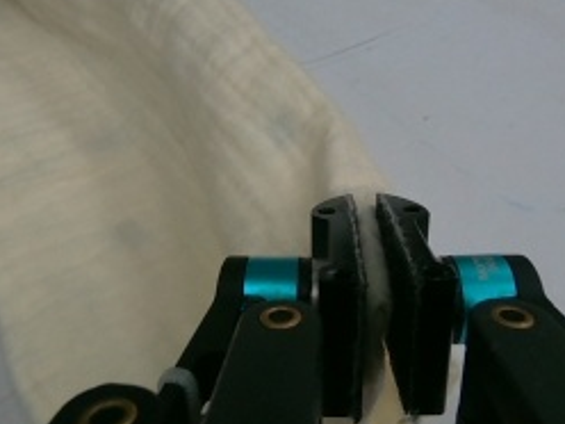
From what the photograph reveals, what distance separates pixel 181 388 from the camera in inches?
2.49

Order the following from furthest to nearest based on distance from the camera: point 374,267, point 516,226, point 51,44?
1. point 51,44
2. point 516,226
3. point 374,267

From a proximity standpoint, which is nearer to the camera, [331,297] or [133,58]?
[331,297]

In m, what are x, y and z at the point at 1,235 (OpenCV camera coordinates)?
(-0.093, 0.008, 0.169)

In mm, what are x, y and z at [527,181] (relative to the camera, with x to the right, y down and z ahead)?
(102, -13, 199)

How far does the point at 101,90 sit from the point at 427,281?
0.178 m

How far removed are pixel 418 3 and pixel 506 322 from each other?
0.874 ft

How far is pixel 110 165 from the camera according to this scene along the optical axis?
0.621 feet

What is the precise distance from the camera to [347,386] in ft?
0.249

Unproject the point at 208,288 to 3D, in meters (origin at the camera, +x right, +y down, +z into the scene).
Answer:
(-0.023, 0.024, 0.158)

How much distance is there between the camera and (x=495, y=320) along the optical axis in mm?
66

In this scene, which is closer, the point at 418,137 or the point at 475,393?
the point at 475,393

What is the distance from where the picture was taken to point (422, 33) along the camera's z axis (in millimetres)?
268

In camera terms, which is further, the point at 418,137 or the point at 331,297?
the point at 418,137

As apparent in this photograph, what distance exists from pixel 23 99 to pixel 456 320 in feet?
0.651

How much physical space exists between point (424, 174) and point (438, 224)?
26 millimetres

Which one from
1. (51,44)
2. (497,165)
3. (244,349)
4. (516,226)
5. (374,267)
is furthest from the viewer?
(51,44)

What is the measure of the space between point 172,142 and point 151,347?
78mm

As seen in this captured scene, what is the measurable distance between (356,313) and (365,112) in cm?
15.9

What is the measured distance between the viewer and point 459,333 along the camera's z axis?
7.5cm

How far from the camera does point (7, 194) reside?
0.180m

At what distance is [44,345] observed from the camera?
146mm

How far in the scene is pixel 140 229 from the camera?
0.173m
